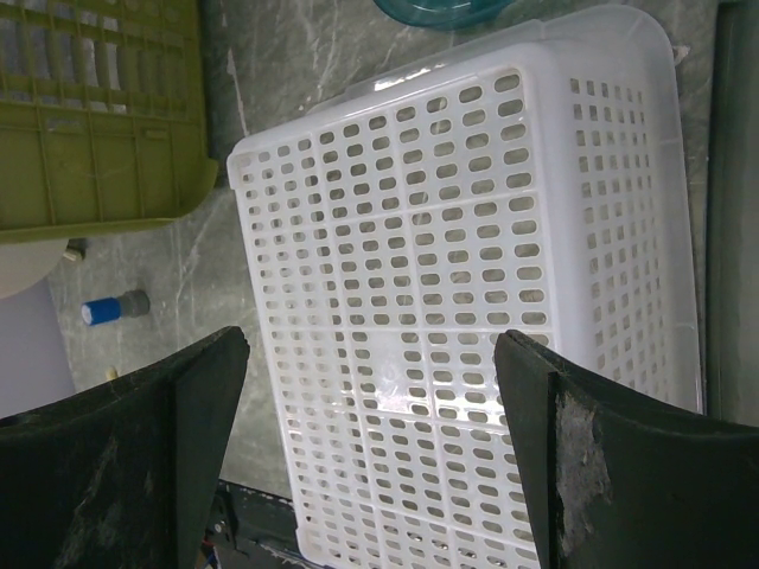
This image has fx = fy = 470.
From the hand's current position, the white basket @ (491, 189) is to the right.
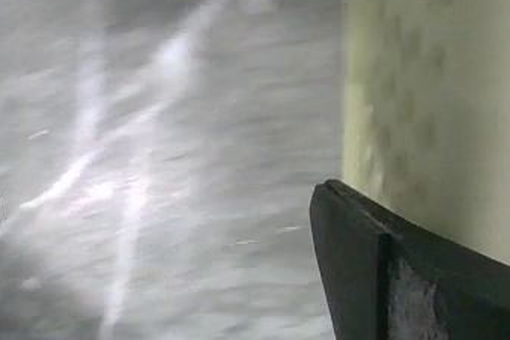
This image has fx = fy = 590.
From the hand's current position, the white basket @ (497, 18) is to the right.
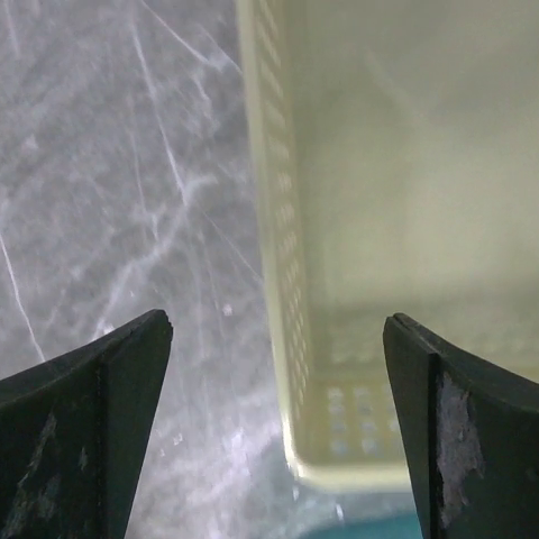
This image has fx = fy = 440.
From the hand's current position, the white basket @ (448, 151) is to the right.
